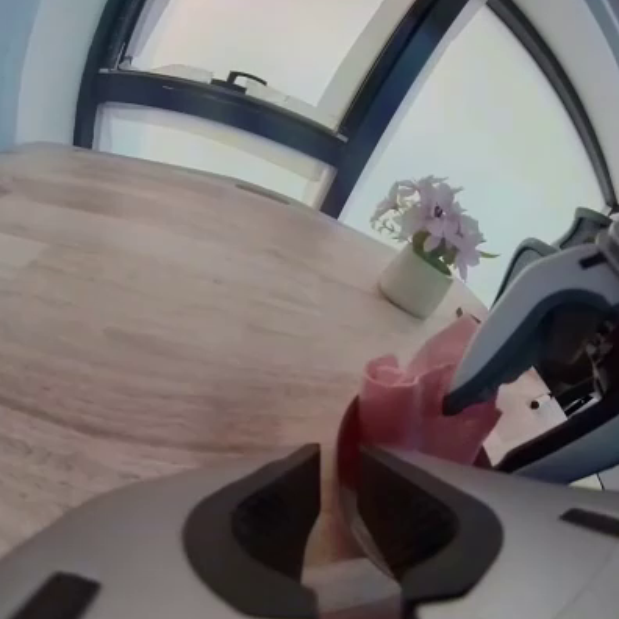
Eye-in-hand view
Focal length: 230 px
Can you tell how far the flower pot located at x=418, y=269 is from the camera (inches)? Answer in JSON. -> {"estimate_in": 12.7}
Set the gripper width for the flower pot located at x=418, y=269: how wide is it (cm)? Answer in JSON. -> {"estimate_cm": 10.1}
